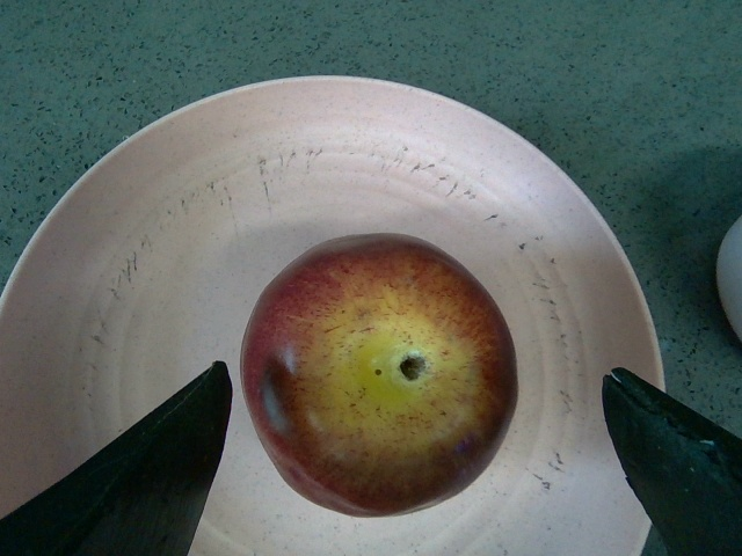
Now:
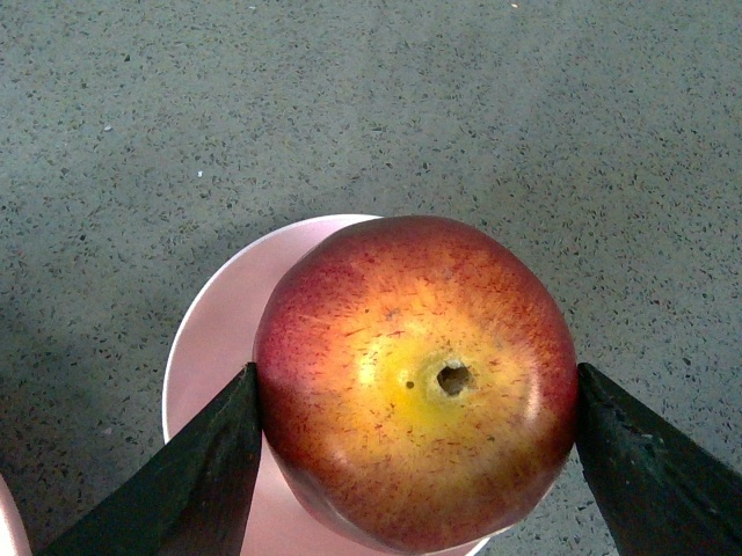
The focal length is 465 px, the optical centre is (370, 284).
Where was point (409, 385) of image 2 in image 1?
moved
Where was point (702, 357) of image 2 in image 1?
out of view
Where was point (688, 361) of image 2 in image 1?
out of view
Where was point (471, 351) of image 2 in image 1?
moved
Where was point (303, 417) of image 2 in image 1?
moved
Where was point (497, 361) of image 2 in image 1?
moved
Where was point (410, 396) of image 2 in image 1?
moved
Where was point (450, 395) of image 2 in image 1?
moved
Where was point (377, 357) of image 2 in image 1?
moved
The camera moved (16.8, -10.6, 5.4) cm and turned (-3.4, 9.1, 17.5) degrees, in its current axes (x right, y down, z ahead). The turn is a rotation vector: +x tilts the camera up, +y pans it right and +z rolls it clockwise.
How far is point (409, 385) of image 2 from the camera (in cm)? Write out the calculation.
Match in image 1: it moved, so can't triangulate
Estimated depth ≈ 8.4 cm
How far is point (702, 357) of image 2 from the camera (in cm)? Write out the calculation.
Match in image 1: out of view, so can't triangulate
Estimated depth ≈ 21.2 cm
